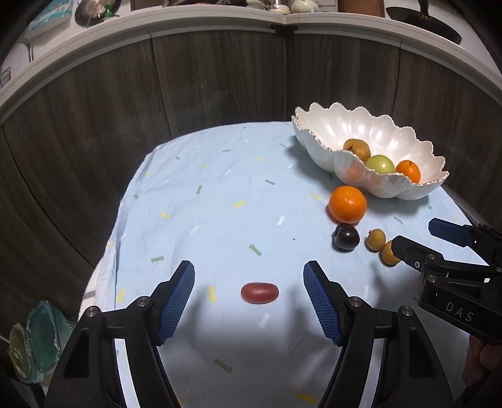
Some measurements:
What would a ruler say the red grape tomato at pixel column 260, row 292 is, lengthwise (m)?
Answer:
Looks like 0.031 m.
